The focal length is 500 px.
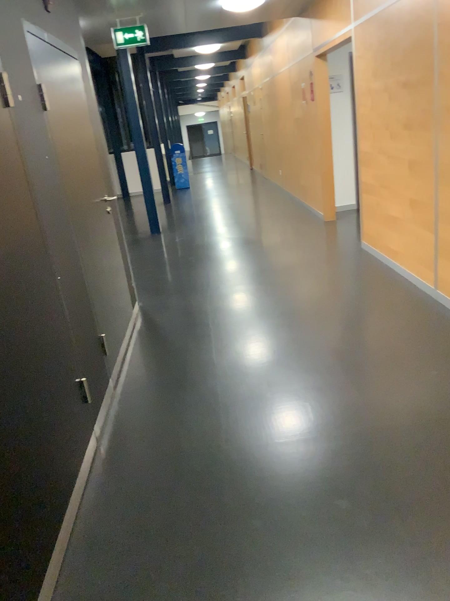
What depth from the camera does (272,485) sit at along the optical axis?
6.63 ft

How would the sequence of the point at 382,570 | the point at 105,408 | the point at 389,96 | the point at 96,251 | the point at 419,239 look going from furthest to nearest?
the point at 389,96
the point at 419,239
the point at 96,251
the point at 105,408
the point at 382,570

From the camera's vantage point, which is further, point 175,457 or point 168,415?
point 168,415

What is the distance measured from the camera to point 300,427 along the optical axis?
237 centimetres

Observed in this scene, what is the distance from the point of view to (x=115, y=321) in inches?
147

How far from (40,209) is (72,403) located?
89 cm

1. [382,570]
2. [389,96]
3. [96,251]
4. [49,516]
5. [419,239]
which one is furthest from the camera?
[389,96]

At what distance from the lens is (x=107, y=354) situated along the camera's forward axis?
3.34m

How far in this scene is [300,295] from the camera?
4023 millimetres

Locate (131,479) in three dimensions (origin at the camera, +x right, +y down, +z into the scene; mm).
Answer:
(-405, 807, 2178)

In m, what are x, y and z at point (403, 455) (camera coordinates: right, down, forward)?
(0.75, 0.67, 2.08)

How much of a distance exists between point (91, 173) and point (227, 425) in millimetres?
1894

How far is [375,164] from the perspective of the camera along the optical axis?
4.38 m

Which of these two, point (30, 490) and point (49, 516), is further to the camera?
point (49, 516)

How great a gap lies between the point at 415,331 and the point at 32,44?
2.68 m

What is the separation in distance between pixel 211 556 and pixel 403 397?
1.27 metres

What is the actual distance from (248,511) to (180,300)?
2.56 meters

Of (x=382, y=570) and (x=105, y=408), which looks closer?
(x=382, y=570)

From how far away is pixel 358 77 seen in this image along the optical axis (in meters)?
4.42

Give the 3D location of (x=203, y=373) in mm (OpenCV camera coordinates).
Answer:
(-121, 480, 3020)

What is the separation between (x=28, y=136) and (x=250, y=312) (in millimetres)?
2123

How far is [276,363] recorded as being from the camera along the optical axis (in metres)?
3.01

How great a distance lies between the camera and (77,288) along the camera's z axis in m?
2.65
